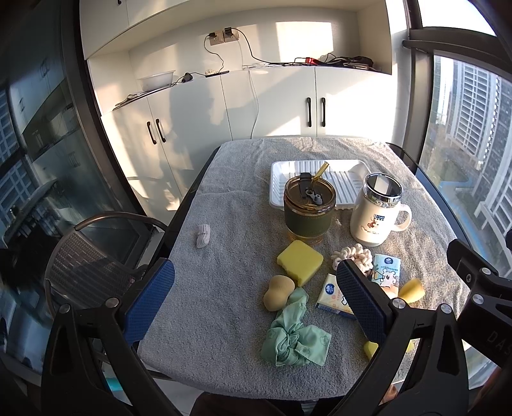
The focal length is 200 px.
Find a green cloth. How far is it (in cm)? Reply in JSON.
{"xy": [292, 338], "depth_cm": 21.1}
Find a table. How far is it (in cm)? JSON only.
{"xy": [223, 256], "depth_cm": 36.9}
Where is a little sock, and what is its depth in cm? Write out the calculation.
Location: (203, 235)
Opposite edges: (202, 248), (205, 223)
Apparent size = sqrt((205 - 202)**2 + (248 - 223)**2) = 25 px
Physical size ~ 5.1 cm
Distance = focal length * physical size / apparent size = 200 * 5.1 / 25 = 40.8 cm
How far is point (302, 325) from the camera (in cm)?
23.2
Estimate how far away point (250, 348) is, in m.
0.232
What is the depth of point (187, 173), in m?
1.035
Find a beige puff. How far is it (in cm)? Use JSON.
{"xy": [278, 291], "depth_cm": 27.0}
